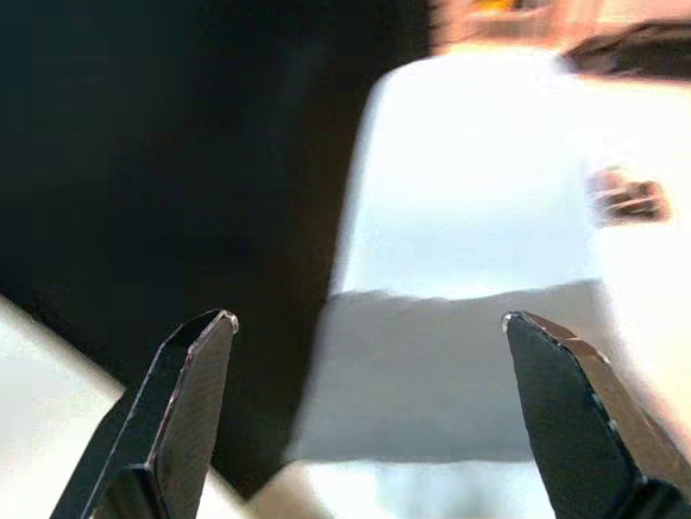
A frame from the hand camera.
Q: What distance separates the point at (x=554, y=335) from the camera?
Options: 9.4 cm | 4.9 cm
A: 9.4 cm
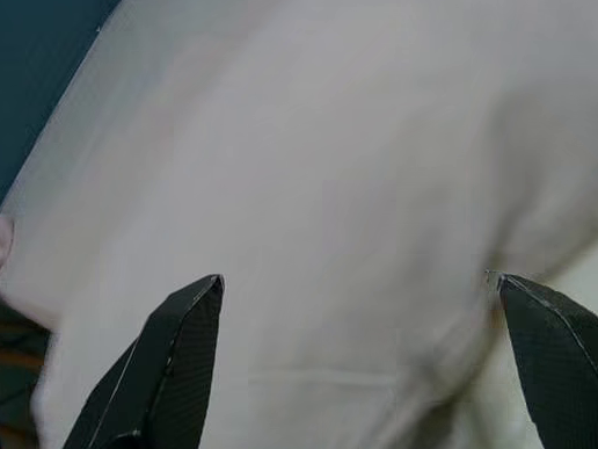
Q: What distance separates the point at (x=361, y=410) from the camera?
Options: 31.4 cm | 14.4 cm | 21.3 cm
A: 21.3 cm
